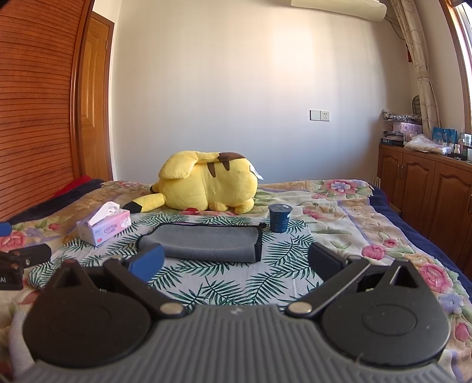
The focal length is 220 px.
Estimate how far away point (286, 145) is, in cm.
172.9
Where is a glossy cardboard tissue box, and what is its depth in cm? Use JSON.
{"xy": [96, 234], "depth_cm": 47.9}
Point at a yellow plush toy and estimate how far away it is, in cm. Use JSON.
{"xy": [199, 180], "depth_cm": 79.6}
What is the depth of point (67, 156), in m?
0.831
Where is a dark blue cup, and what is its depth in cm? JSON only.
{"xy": [279, 211], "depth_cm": 57.8}
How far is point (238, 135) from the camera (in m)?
1.751
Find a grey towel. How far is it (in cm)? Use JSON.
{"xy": [187, 241], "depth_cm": 52.4}
